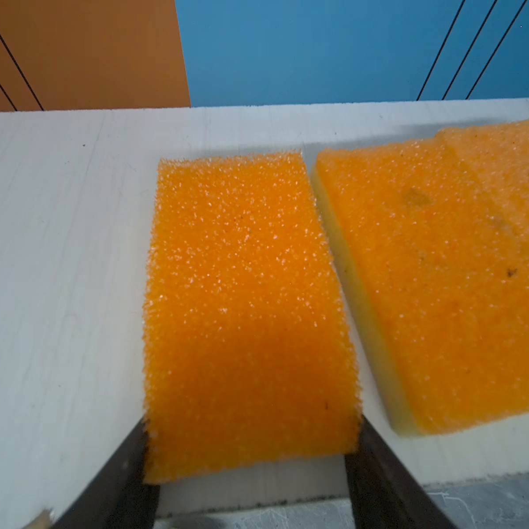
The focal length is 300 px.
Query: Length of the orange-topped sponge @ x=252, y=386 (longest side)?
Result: 10.8 cm
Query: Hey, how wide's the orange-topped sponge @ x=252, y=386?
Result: 6.6 cm
